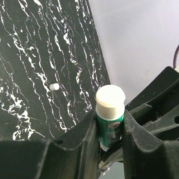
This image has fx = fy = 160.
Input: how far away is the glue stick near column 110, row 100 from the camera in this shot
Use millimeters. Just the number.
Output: 94
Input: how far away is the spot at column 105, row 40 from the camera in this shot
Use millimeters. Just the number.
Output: 808
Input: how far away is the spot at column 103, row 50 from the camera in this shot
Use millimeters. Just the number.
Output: 813
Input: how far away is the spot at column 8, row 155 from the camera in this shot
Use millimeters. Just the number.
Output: 34
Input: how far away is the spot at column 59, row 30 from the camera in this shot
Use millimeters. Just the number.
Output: 571
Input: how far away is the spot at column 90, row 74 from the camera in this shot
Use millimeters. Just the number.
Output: 693
